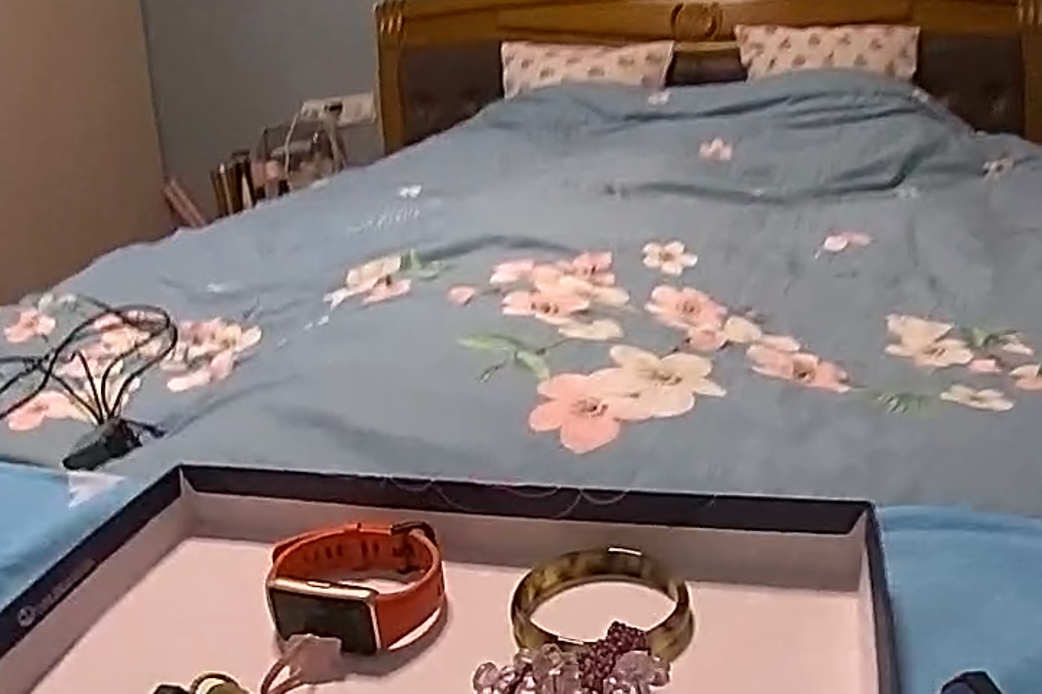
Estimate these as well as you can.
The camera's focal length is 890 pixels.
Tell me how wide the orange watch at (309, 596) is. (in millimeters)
Something like 62 millimeters.
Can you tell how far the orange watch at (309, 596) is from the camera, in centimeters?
I'd say 29.0 centimeters.
